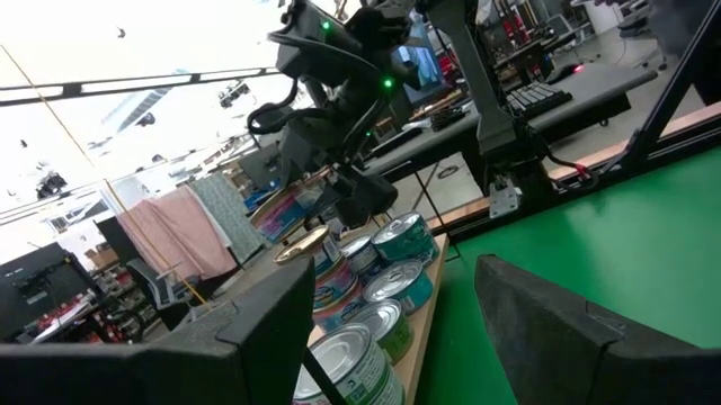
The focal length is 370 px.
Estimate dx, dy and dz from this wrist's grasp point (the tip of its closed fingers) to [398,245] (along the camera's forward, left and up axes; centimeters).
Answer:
(41.0, -3.9, -3.8)

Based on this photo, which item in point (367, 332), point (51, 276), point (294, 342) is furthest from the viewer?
point (51, 276)

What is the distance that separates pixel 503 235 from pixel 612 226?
16.3cm

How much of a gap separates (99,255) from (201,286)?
1.326m

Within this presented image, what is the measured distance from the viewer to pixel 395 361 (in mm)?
358

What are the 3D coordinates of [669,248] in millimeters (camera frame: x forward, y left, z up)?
(372, -315, -44)

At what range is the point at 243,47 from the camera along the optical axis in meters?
4.123

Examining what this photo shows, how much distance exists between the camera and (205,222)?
5544 millimetres

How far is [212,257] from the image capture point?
547.1 cm

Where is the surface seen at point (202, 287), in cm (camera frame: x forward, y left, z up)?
(529.1, 235.3, -119.1)

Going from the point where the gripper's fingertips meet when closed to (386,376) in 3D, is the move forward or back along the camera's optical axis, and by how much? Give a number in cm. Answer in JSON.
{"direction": "forward", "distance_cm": 18.9}

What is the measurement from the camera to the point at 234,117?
5240mm

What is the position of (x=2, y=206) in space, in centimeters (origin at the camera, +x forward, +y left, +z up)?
(414.5, 413.9, -0.7)

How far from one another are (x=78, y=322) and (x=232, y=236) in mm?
3131

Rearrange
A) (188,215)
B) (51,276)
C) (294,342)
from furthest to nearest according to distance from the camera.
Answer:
1. (188,215)
2. (51,276)
3. (294,342)

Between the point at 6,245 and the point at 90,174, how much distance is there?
1.164 meters

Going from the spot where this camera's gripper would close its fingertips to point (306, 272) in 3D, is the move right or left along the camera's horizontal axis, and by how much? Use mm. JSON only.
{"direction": "left", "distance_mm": 24}

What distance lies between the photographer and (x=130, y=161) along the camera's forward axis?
4.825 m

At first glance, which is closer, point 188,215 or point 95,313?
point 95,313

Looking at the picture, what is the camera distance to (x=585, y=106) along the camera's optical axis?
0.810 m

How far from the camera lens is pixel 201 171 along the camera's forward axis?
17.728 ft

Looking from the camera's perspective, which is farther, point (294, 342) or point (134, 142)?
point (134, 142)

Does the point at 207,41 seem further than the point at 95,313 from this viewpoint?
Yes

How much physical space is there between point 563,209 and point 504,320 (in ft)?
1.784

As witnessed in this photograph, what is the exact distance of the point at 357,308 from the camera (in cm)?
48.3

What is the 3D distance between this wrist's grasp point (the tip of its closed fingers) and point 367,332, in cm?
22.7

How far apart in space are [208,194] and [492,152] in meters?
5.750
